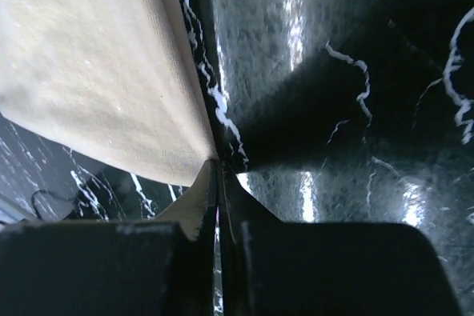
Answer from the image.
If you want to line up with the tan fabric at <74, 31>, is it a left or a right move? Left.
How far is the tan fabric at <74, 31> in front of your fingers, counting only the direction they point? Approximately 47 mm.
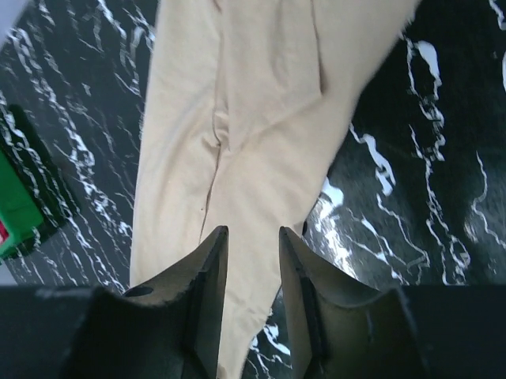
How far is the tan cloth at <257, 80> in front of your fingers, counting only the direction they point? Approximately 171 mm.
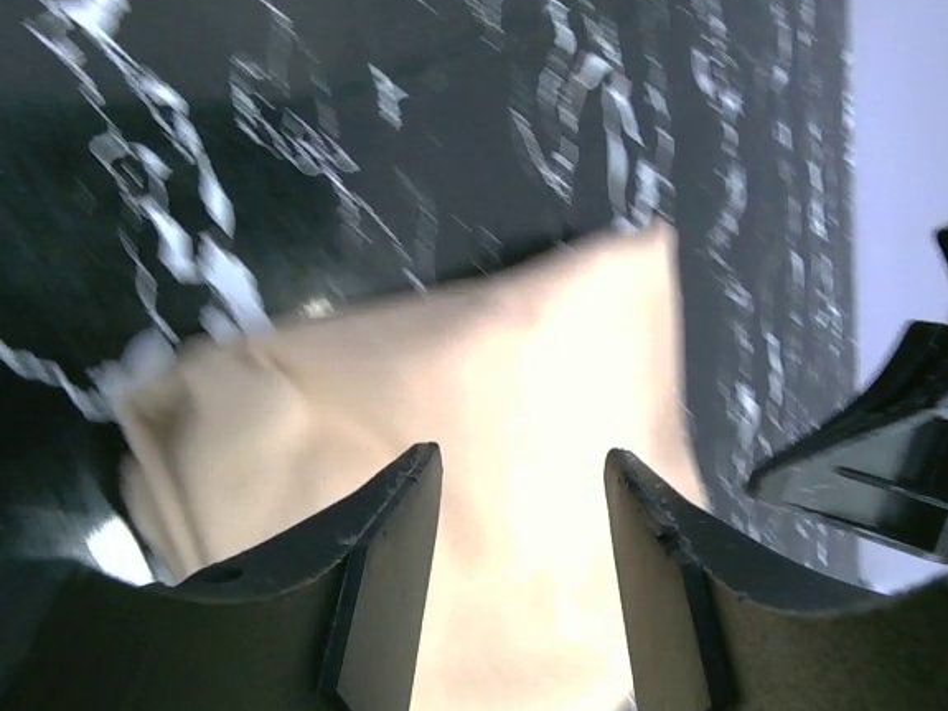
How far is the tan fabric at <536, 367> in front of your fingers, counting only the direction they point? Approximately 67 mm.
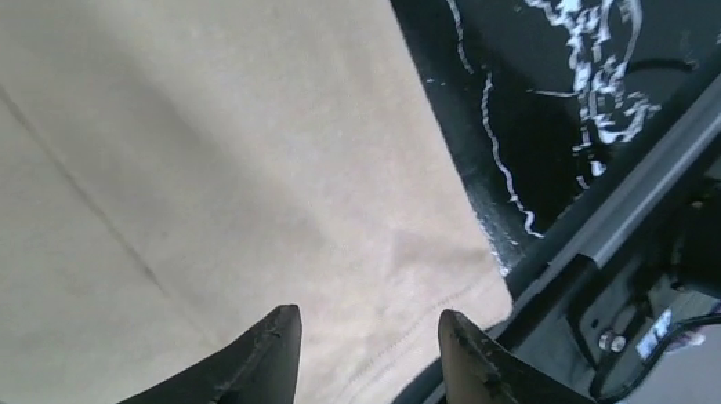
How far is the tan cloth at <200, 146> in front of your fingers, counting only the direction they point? Approximately 47 mm.
